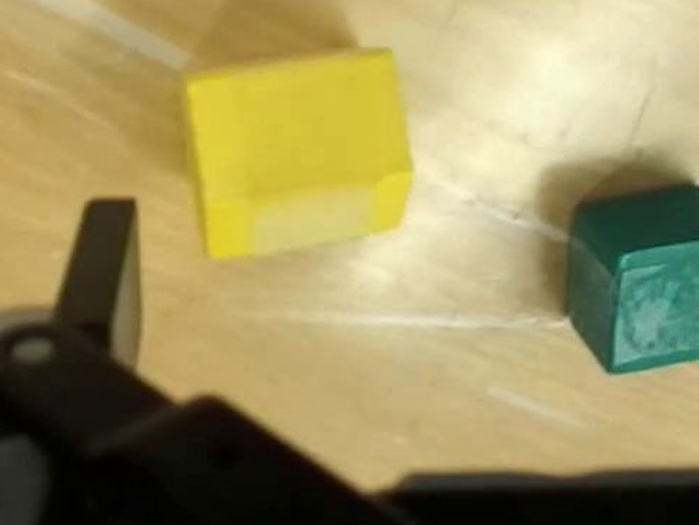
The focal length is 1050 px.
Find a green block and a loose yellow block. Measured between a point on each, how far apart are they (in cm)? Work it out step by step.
Green block: pixel (645, 278), depth ≈ 23.3 cm
Loose yellow block: pixel (298, 150), depth ≈ 19.4 cm
Difference across the image ≈ 8.3 cm
Depth difference = 23.3 - 19.4 = 3.9 cm
Total distance = sqrt(difference across the image^2 + depth difference^2) = sqrt(8.3^2 + 3.9^2) = 9.2 cm
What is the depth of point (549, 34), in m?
0.229
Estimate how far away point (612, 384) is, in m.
0.279
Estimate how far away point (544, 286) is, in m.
0.260
